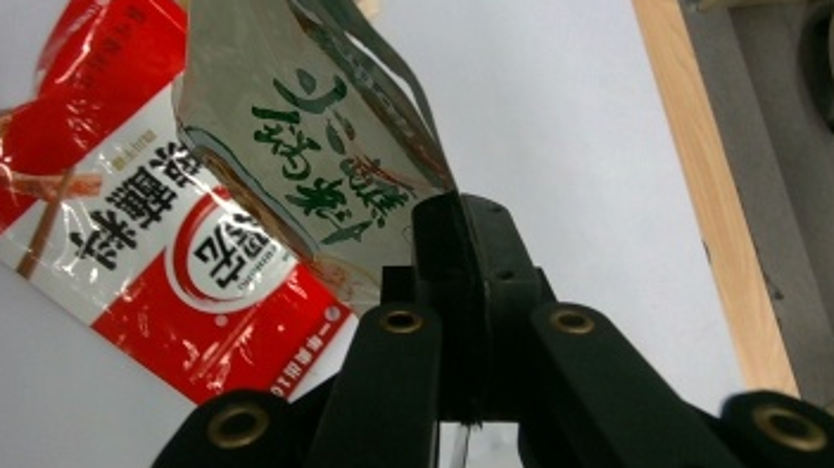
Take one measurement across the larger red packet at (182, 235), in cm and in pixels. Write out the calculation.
True span ≈ 19.0 cm
Endpoints: (39, 92), (311, 364)
Span in the image = √((311 − 39)² + (364 − 92)²) = 385 px
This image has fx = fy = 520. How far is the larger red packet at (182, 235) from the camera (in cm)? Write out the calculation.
Distance from the camera = focal length × true span ÷ span in the image = 520 × 19.0 ÷ 385 = 25.7 cm
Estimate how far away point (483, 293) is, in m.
0.079
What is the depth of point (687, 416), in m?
0.052
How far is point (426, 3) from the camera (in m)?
0.364
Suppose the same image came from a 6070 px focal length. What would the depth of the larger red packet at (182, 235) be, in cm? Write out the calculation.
Distance from the camera = focal length × true span ÷ span in the image = 6070 × 19.0 ÷ 385 = 299.6 cm
